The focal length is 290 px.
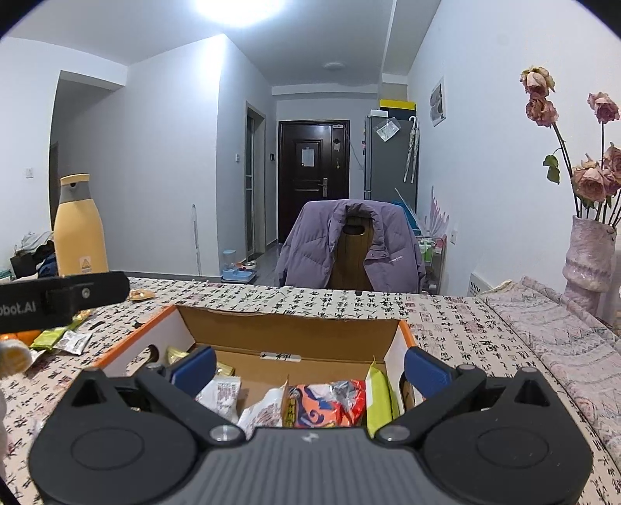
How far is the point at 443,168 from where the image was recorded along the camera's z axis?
6.272ft

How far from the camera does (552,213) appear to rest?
0.679 metres

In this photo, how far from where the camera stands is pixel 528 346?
15.46 inches

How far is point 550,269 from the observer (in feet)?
2.308

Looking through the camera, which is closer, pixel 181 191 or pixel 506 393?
pixel 506 393

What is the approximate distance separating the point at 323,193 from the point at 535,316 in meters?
4.425

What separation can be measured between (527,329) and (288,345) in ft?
1.442

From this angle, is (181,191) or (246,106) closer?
(181,191)

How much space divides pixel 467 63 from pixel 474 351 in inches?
66.60

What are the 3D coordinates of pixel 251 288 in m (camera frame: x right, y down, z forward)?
(-0.141, 0.019, 0.674)

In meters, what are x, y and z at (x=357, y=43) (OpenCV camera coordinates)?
(0.520, -2.683, 2.417)

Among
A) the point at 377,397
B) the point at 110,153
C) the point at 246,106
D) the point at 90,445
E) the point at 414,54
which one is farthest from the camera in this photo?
the point at 246,106

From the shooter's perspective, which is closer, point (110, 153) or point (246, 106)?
point (110, 153)

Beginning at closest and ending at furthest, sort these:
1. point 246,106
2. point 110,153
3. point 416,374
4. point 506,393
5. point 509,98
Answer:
point 506,393, point 416,374, point 509,98, point 110,153, point 246,106

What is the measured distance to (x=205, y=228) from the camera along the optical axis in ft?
8.986

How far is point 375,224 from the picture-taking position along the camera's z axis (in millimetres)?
1108

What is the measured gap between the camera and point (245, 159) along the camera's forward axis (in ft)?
10.838

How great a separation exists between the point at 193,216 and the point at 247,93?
176.4 cm

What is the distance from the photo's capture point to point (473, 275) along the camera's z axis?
4.453 ft

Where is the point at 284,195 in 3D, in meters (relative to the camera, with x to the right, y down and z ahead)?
(-0.446, -1.426, 4.694)

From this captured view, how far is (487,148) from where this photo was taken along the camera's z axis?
3.707 ft

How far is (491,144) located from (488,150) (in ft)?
0.145

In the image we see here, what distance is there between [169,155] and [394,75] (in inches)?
114.52
